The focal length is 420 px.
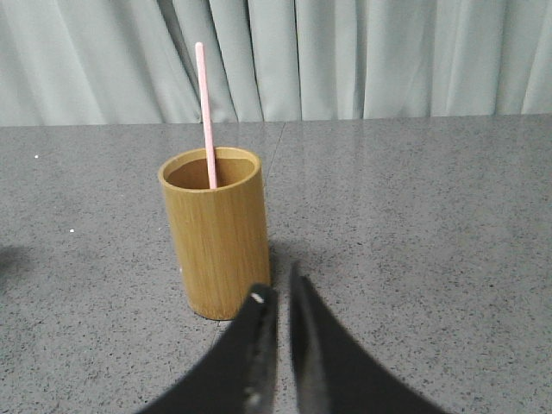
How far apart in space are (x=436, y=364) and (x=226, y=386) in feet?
0.97

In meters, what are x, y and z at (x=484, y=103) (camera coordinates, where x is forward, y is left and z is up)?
(0.708, -0.349, 0.155)

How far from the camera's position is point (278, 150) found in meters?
0.67

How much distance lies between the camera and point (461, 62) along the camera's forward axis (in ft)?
2.22

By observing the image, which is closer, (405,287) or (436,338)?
(436,338)

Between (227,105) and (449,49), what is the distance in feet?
1.25

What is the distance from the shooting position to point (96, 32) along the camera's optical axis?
2.407 ft

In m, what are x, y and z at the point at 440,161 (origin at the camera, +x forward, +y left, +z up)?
(0.592, -0.232, 0.049)

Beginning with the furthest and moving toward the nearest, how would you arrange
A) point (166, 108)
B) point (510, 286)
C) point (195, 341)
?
point (166, 108) → point (510, 286) → point (195, 341)

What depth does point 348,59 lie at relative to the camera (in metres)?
0.71

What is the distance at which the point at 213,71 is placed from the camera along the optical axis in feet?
2.43

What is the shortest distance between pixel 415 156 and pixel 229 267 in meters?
0.38

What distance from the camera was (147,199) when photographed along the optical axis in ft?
1.86

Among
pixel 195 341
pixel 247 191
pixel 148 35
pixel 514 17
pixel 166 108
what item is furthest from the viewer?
pixel 166 108

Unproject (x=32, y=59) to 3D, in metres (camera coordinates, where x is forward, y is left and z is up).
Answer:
(0.792, 0.445, 0.253)

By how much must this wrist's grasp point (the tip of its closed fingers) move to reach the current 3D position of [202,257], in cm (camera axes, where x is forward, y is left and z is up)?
(21.9, 5.9, -1.6)

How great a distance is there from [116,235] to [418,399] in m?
0.48

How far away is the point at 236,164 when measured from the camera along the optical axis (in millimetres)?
364

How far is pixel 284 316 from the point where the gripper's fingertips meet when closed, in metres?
0.26

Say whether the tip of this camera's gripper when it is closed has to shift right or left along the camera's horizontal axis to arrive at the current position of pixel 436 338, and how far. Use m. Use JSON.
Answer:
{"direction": "right", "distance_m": 0.126}

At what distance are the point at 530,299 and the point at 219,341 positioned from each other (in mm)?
368

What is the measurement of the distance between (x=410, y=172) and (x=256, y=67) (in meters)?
0.33

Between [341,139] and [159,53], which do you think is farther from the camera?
[159,53]

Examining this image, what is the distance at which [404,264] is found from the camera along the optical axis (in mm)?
415

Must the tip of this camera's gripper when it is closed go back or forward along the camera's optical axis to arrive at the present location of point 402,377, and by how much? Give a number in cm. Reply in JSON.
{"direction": "forward", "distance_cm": 19.4}

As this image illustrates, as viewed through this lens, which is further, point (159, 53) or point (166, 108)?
point (166, 108)

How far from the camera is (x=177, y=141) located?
2.391 ft
